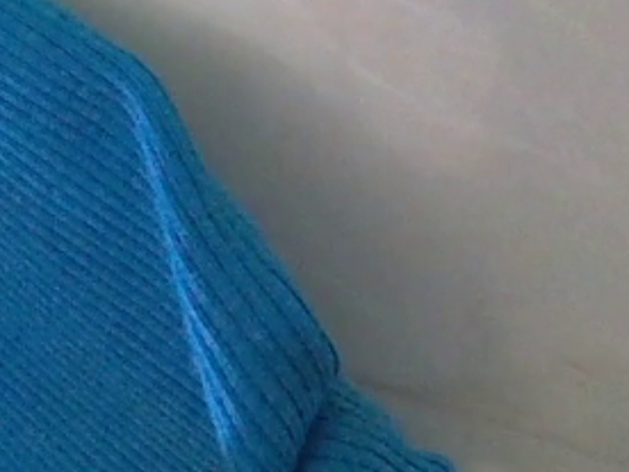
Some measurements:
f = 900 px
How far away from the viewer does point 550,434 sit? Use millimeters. 105
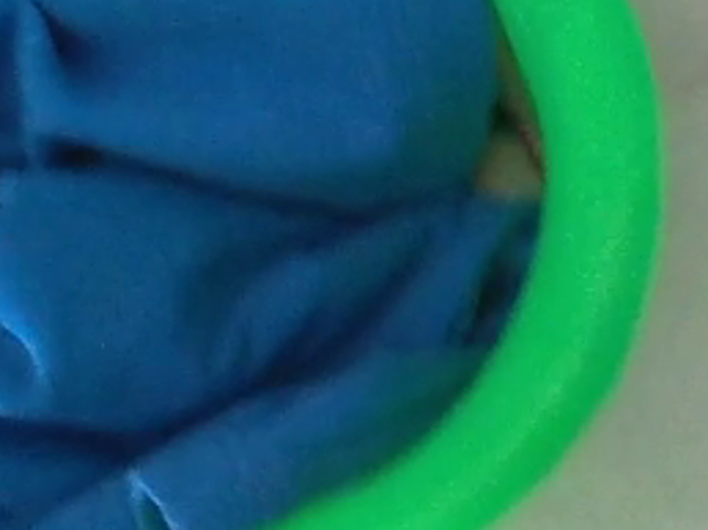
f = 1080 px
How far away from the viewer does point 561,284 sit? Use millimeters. 149
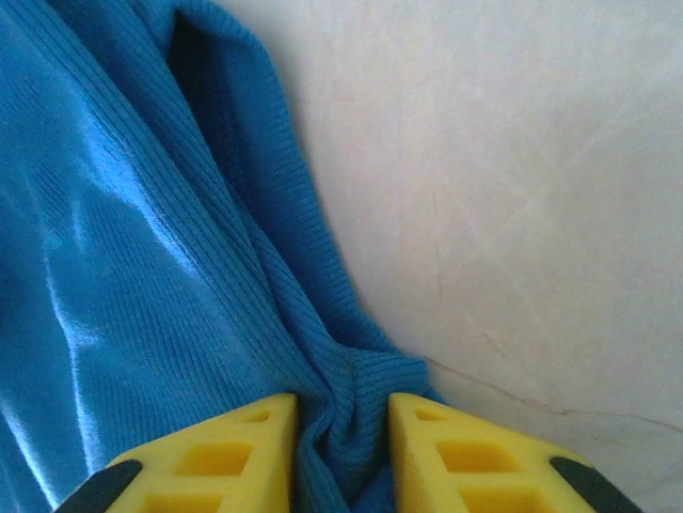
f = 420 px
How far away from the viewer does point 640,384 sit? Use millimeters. 76
